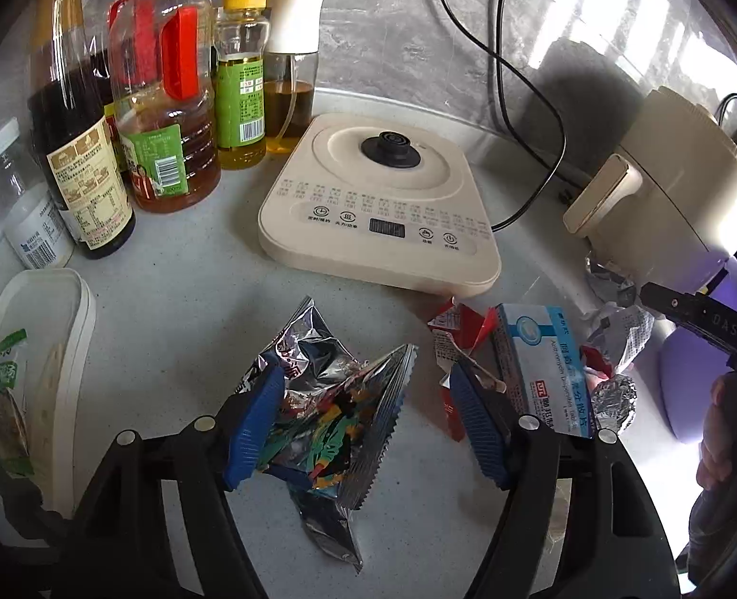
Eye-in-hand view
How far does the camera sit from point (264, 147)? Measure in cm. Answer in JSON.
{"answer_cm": 24.6}

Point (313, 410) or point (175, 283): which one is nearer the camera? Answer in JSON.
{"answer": "point (313, 410)"}

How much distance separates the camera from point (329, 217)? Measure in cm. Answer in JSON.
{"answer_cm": 18.3}

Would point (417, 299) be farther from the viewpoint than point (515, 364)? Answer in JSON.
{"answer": true}

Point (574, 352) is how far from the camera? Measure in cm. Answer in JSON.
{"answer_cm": 17.2}

